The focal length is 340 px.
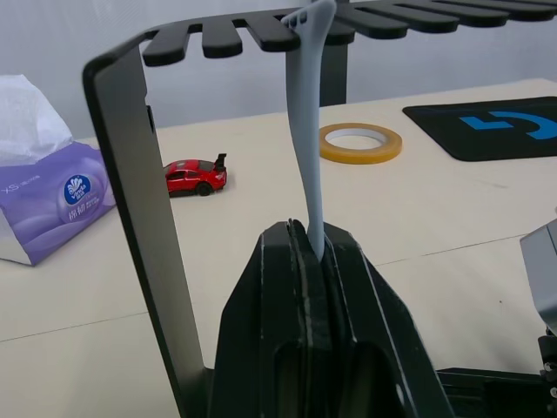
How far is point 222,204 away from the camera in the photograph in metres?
0.351

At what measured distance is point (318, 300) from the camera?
6.4 cm

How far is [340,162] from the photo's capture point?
406 mm

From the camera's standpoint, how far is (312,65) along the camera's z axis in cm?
6.4

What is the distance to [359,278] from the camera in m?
0.066

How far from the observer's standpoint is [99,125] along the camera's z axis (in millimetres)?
63

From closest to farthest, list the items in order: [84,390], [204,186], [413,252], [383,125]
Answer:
1. [84,390]
2. [413,252]
3. [204,186]
4. [383,125]

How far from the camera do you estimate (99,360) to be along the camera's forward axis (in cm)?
20.6

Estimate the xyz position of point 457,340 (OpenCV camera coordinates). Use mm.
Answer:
(106, 78, 199)

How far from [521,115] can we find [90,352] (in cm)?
57.6

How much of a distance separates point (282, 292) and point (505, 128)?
49.9 centimetres

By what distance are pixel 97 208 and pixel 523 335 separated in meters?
0.357

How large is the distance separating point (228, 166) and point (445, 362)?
311 mm

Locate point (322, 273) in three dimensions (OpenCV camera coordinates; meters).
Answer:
(0.009, 0.013, 0.070)

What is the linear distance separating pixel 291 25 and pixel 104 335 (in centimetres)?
22.6

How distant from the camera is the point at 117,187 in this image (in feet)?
0.215

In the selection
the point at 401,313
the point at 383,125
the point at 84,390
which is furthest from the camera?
the point at 383,125

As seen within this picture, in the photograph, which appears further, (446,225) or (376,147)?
(376,147)

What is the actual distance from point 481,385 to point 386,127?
0.394 metres

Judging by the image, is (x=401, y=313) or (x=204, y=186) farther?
(x=204, y=186)

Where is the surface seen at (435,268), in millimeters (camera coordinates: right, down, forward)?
(116, 44, 250)

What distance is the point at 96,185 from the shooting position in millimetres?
333
